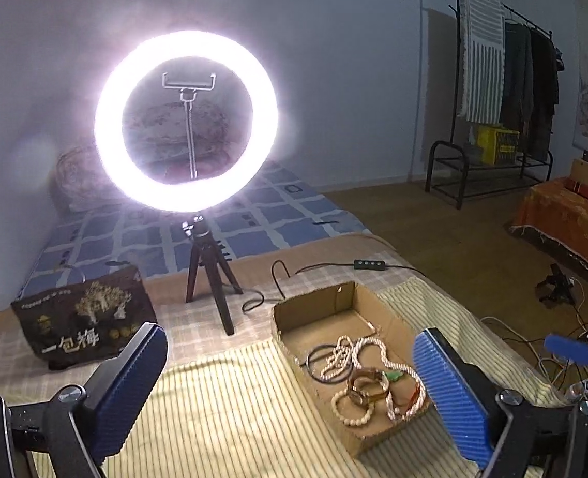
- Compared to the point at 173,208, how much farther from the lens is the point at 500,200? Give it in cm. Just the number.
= 154.6
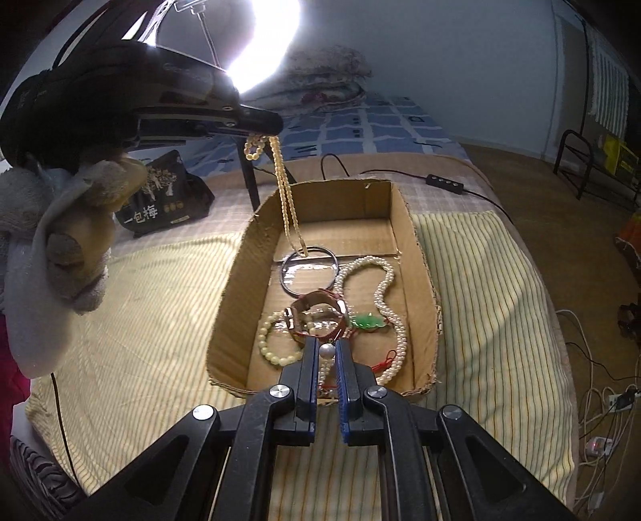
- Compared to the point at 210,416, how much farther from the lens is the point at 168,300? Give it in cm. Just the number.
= 24.6
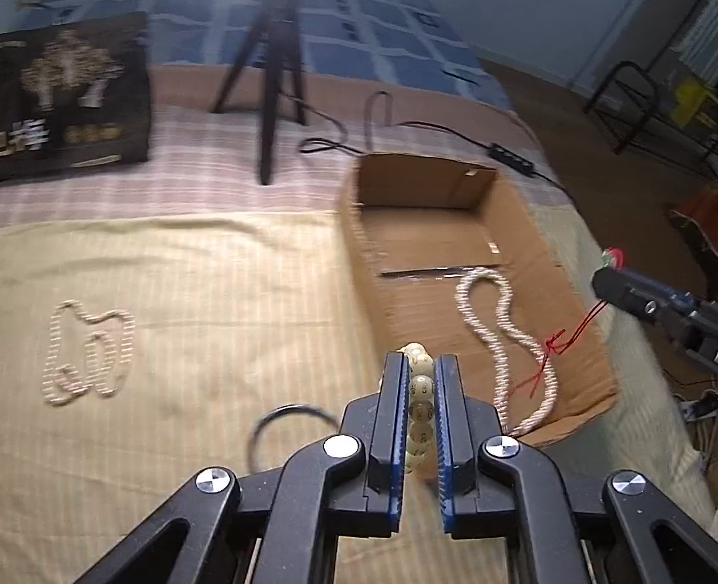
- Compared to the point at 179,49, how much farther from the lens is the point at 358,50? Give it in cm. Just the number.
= 14.6
